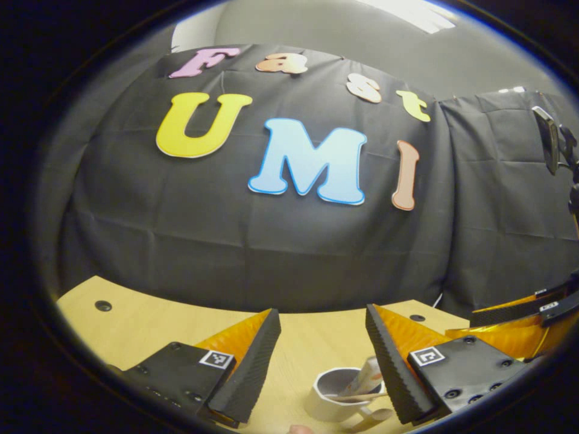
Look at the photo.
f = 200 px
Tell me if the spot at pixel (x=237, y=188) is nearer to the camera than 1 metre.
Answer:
Yep
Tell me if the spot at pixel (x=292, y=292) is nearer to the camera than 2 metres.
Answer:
Yep
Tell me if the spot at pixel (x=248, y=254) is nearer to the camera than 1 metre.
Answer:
Yep
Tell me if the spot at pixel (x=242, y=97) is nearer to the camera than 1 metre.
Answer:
Yep
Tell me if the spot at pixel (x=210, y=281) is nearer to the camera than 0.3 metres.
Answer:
Nope
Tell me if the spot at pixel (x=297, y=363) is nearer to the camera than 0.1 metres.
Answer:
Nope
